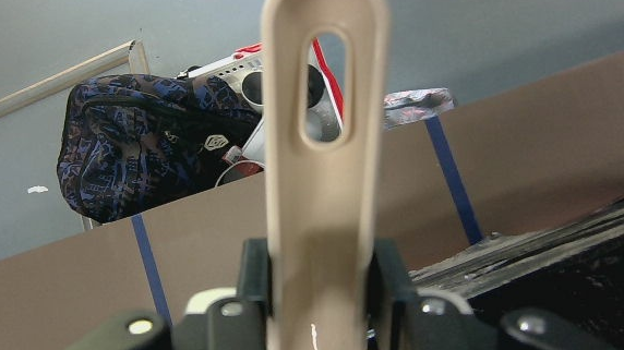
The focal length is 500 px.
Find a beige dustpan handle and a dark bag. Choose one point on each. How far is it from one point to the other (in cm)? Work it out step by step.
Beige dustpan handle: pixel (320, 183), depth ≈ 14.6 cm
Dark bag: pixel (147, 140), depth ≈ 104.7 cm
Offset across the image ≈ 28.8 cm
Depth offset = 104.7 - 14.6 = 90.1 cm
Straight-line distance = √(offset across the image² + depth offset²) = √(28.8² + 90.1²) = 94.6 cm
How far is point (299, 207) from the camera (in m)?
0.15
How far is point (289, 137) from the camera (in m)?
0.14
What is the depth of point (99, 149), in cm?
103.7
